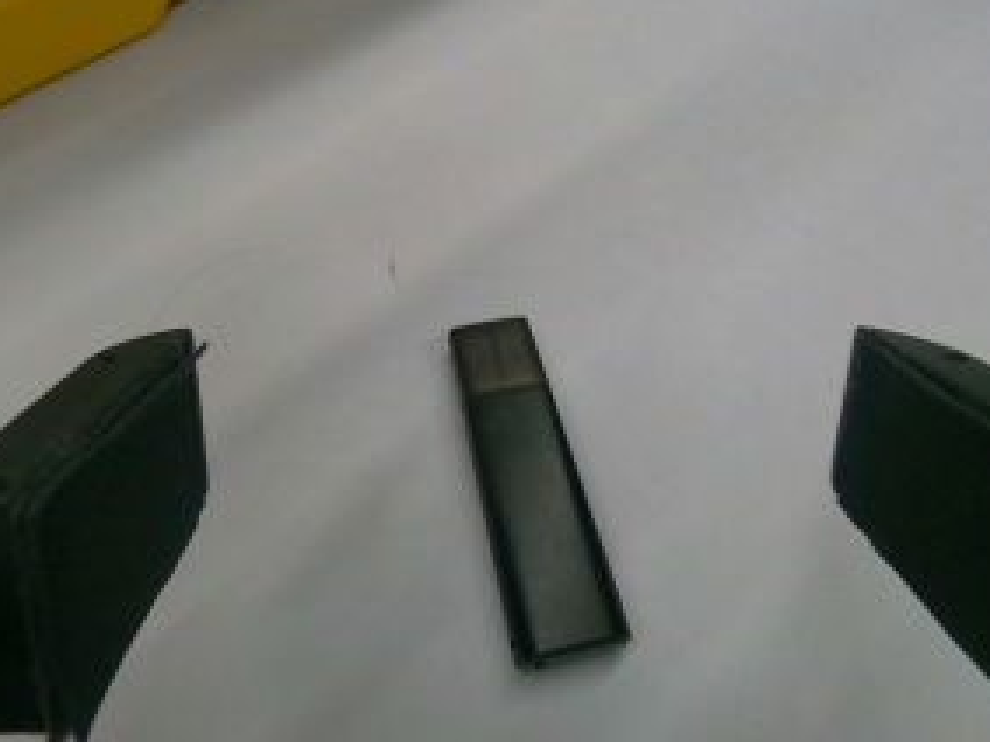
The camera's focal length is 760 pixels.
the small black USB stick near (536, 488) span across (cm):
1.7
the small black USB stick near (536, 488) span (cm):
5.9
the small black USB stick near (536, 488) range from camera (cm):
12.8
